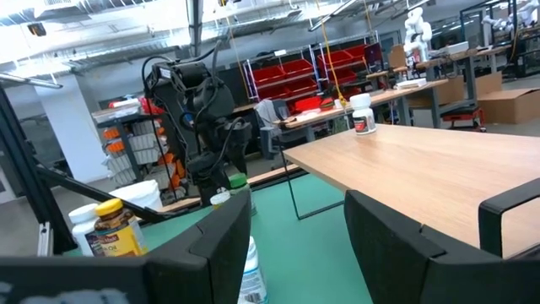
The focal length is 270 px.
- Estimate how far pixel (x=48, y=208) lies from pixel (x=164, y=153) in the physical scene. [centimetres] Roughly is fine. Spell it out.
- Two hundred thirty-one centimetres
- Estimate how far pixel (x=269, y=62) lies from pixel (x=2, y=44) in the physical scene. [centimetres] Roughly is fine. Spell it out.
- Three hundred forty-eight centimetres
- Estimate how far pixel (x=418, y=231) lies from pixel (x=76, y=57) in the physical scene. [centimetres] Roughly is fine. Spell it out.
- Five hundred fifteen centimetres
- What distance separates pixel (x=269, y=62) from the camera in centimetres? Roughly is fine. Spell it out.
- Four hundred twenty-five centimetres
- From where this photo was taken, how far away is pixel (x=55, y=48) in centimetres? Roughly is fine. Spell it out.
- Three hundred sixty-six centimetres
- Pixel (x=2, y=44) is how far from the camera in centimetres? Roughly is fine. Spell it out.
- Three hundred forty-four centimetres
